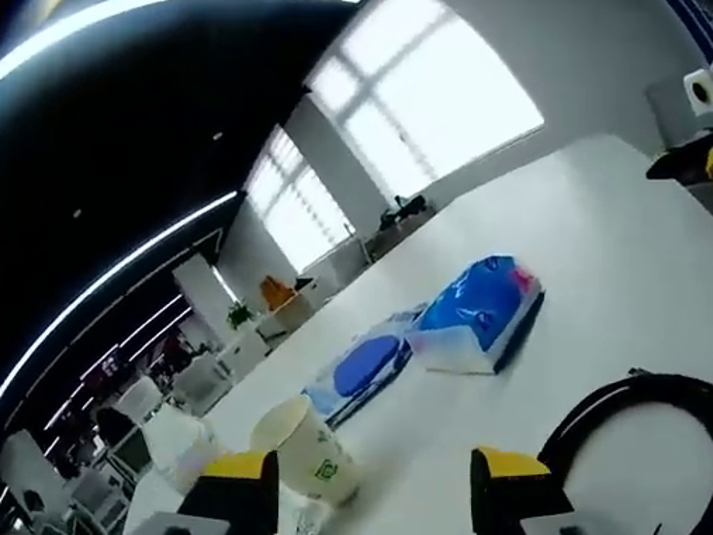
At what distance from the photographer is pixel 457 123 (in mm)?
2477

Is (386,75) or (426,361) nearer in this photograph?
(426,361)

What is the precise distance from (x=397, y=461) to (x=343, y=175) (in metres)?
3.84

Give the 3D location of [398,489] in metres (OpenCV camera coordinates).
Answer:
(0.029, 0.164, 0.176)

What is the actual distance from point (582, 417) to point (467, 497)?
8.8cm

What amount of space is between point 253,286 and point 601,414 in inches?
261.14

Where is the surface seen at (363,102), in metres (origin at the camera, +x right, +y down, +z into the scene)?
(0.040, -1.917, 3.054)

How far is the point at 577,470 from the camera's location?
0.324ft

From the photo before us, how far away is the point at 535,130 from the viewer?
1995mm

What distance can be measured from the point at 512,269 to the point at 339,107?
3.62 m

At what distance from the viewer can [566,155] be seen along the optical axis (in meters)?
1.07

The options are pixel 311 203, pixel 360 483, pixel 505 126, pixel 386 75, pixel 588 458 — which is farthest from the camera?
pixel 311 203

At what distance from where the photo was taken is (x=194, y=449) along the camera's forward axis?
5.83 inches

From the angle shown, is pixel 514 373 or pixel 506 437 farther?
pixel 514 373

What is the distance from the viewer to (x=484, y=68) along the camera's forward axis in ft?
6.58

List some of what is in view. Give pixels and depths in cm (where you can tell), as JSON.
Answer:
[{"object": "black cable coil", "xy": [654, 449]}, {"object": "clear bottle", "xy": [297, 527]}, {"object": "paper cup", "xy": [308, 449], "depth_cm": 18.5}, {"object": "blue tissue pack", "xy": [478, 316], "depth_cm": 23.9}, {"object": "flat blue-and-white pack", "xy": [359, 368], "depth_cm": 38.4}]

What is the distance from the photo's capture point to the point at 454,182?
279.7 centimetres

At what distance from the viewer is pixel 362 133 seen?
10.807 ft
